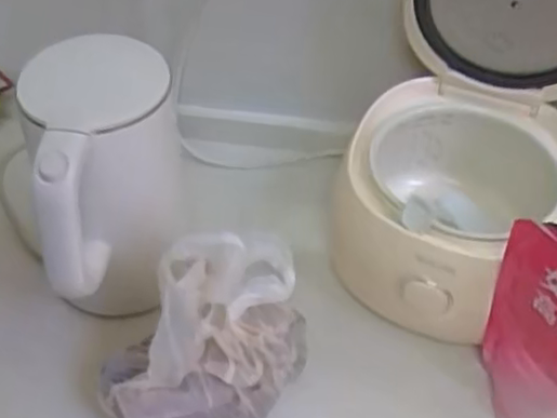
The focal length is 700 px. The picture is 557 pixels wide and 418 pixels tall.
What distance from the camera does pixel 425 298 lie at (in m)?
0.631

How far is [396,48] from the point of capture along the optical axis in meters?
0.769

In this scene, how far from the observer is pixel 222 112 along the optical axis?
898 mm

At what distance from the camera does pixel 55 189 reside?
511 millimetres

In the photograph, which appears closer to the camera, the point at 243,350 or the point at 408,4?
the point at 243,350

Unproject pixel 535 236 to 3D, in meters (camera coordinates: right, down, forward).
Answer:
(0.183, 0.018, 0.532)

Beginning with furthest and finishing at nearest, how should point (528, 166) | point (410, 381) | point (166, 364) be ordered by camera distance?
point (528, 166), point (410, 381), point (166, 364)

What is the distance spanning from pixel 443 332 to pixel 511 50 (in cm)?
27.9

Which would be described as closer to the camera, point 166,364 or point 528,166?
point 166,364

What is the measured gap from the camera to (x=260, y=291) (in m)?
0.590

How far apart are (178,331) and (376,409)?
0.714 ft

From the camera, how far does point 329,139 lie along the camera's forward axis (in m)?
0.876

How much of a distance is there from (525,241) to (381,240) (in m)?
0.134

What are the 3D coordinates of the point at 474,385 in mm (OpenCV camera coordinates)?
(178, 160, 690)

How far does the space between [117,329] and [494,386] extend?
0.361m

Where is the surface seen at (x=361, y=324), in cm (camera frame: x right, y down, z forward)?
(7.9, 11.1, 71.2)

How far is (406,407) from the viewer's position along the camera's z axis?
0.677 metres

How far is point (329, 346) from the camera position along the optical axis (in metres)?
0.695

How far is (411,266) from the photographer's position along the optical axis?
2.036 feet

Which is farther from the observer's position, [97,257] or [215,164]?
[215,164]

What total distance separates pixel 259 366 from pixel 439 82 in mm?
351

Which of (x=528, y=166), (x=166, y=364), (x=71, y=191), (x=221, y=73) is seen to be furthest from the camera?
(x=221, y=73)

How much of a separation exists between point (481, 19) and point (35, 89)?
423 mm
